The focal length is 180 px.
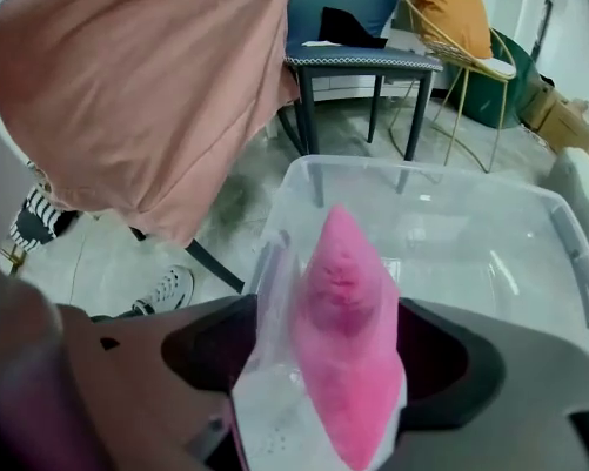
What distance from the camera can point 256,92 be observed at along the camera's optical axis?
285 mm

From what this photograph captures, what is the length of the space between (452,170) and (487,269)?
0.409 meters

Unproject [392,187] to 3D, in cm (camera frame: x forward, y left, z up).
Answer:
(25.8, -16.1, 7.9)

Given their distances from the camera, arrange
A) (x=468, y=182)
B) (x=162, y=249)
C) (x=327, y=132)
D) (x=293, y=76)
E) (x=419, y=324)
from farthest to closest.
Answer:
(x=327, y=132)
(x=162, y=249)
(x=293, y=76)
(x=468, y=182)
(x=419, y=324)

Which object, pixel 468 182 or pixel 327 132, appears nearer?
pixel 468 182

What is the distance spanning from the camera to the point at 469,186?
206 millimetres

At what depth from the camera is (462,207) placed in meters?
0.243

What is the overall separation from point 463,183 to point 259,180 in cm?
67.3

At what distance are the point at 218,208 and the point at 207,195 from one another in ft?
1.306

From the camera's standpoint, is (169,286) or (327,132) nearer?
(169,286)

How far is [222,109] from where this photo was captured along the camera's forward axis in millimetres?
243

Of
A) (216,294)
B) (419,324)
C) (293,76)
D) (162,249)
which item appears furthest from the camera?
(162,249)

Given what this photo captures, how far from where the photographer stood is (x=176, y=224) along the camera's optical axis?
27.7 cm

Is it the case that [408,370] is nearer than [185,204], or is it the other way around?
[408,370]

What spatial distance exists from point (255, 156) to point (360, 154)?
48.9 cm

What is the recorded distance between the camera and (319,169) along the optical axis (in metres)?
0.271

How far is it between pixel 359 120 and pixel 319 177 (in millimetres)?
858

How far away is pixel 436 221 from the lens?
288mm

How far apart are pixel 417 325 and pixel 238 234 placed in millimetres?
580

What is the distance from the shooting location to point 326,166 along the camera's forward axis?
263mm

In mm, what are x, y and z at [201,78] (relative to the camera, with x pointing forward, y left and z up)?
(185, 142, 213)

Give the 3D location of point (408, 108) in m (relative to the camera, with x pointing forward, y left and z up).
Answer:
(0.882, -0.769, 0.880)

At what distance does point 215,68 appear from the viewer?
0.627 feet
